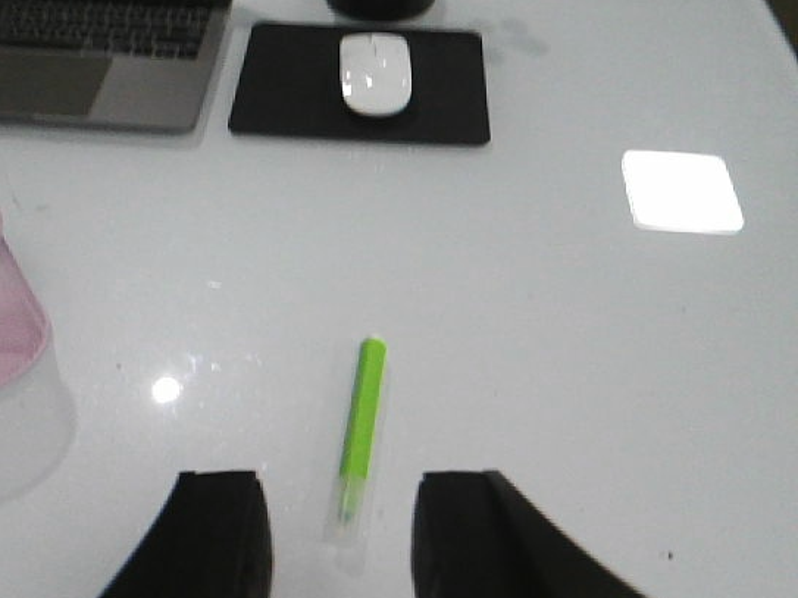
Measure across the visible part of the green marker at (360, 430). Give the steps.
Physical size ≈ 11.3 cm
Edges: (345, 526), (376, 338)
Size in pixels = √((376 − 345)² + (526 − 338)²) = 191 px
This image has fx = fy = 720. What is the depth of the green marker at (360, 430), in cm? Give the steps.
Depth = focal length × physical size / size in pixels = 720 × 11.3 / 191 = 42.6 cm
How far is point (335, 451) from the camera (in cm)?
41.1
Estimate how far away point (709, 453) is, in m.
0.411
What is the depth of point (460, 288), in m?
0.479
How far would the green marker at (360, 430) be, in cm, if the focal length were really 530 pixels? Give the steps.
Depth = focal length × physical size / size in pixels = 530 × 11.3 / 191 = 31.4 cm
